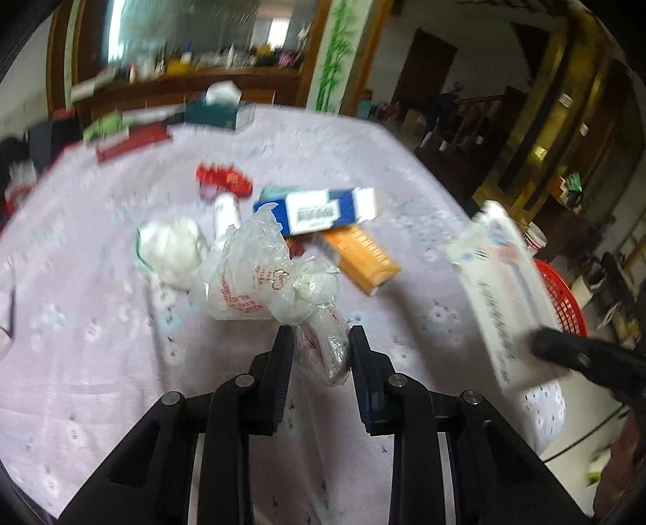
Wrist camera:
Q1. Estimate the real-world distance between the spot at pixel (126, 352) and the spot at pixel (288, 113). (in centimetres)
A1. About 69.1 cm

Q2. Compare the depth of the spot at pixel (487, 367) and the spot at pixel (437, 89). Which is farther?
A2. The spot at pixel (437, 89)

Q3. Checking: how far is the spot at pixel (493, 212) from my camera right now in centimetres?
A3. About 12.9 cm

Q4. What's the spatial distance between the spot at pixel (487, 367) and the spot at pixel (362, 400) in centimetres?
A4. About 22.7 cm

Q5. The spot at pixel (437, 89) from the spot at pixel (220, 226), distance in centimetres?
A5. About 531.6 cm

